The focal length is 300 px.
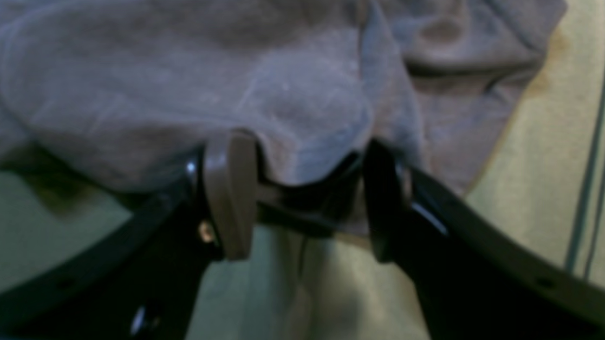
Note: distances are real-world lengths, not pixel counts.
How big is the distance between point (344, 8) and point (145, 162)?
0.311 ft

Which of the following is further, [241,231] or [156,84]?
[156,84]

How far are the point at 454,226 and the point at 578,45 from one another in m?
0.139

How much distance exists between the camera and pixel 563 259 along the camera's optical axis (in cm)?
12.9

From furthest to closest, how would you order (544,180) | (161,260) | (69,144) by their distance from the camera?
(544,180), (69,144), (161,260)

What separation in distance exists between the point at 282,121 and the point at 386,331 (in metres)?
0.103

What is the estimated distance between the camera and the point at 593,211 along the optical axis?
5.13 inches

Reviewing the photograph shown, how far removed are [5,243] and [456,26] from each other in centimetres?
22.0

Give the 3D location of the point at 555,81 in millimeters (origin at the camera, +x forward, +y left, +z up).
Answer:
(136, -118, 41)

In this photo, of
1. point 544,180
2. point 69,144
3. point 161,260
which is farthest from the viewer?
point 544,180

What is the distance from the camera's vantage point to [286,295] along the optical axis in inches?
5.20

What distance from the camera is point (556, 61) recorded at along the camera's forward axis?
5.40 inches

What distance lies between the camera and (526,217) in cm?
13.2

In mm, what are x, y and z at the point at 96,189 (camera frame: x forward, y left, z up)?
(129, 89, -8)

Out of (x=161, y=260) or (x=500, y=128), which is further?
(x=500, y=128)

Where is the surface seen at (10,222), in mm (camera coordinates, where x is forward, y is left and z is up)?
(139, 137, -24)

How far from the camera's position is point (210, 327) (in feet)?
0.435

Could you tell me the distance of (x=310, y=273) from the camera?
0.133 meters

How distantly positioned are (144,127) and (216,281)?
73 millimetres

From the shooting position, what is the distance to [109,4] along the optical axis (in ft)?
0.364

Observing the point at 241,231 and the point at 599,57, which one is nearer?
the point at 241,231

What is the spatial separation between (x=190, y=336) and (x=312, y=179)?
9.4cm

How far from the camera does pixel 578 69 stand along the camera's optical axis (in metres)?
0.136
